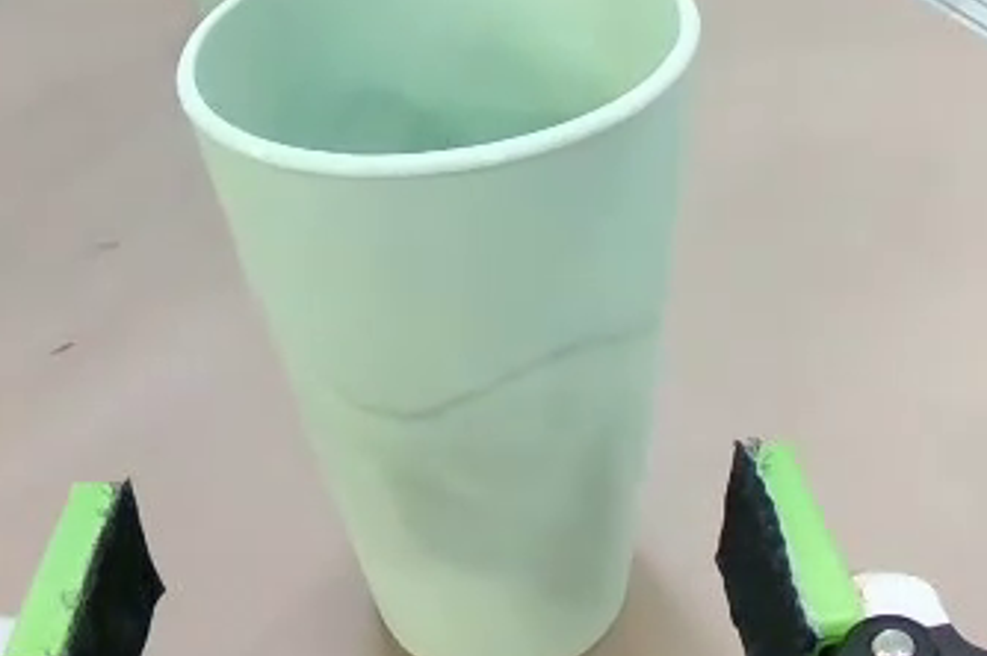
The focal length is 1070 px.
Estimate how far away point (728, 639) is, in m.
0.24
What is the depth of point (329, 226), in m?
0.15
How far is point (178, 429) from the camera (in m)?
0.33
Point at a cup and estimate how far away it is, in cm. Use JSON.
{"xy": [441, 113], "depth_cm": 22.8}
